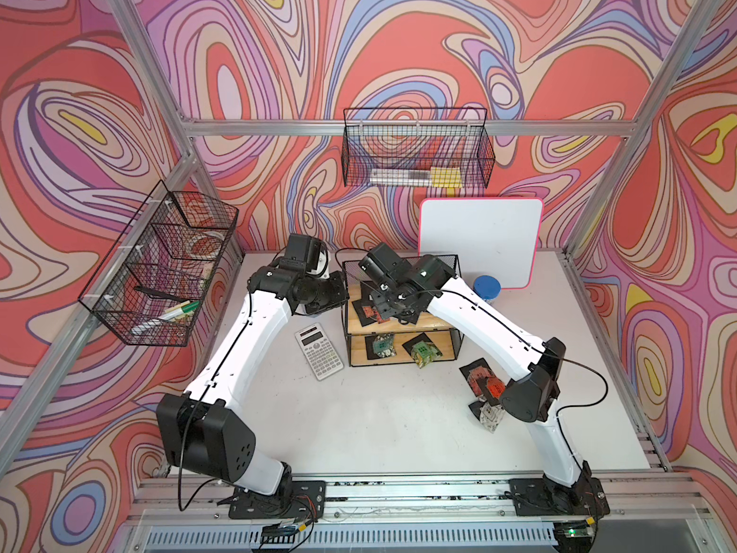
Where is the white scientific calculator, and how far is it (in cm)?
(317, 348), 97.1 cm
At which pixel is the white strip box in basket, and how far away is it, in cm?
(379, 178), 83.6 cm
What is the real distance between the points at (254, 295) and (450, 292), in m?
0.299
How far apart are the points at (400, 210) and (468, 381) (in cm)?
57.6
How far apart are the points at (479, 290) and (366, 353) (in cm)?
34.8
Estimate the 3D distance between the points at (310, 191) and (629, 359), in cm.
105.5
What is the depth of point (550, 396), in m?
0.557
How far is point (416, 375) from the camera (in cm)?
93.6
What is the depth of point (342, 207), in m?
1.130
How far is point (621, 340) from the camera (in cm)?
100.9
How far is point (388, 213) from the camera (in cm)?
115.1
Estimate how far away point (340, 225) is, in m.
1.182
